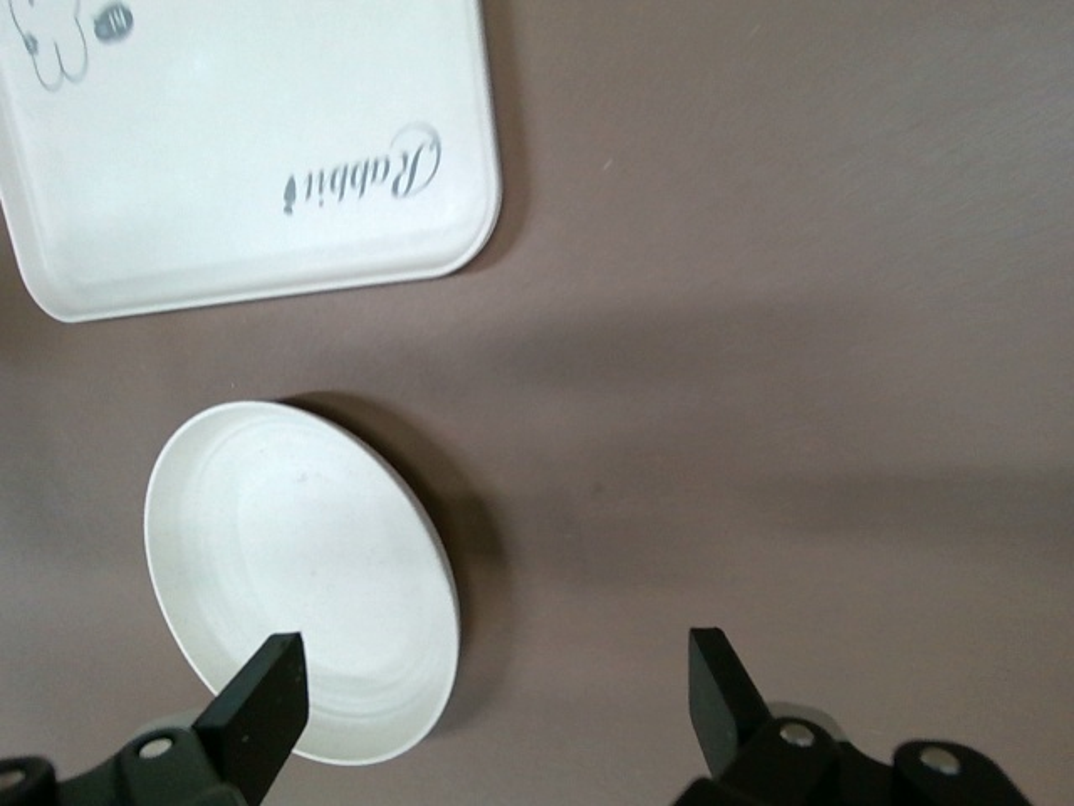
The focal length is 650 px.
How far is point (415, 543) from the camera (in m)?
0.315
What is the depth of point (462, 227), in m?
0.267
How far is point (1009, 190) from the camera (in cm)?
20.0
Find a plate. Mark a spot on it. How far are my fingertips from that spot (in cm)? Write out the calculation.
Where the fingertips would meet: at (498, 642), depth ≈ 16.4 cm
Plate: at (286, 529), depth ≈ 35.0 cm
Ahead = object depth - fingertip depth = 35.0 - 16.4 = 18.6 cm
Right of the fingertips ≈ -12.7 cm
Down from the fingertips ≈ 0.7 cm
Straight-line distance = sqrt(ahead^2 + right^2 + down^2) = sqrt(18.6^2 + (-12.7)^2 + 0.7^2) = 22.5 cm
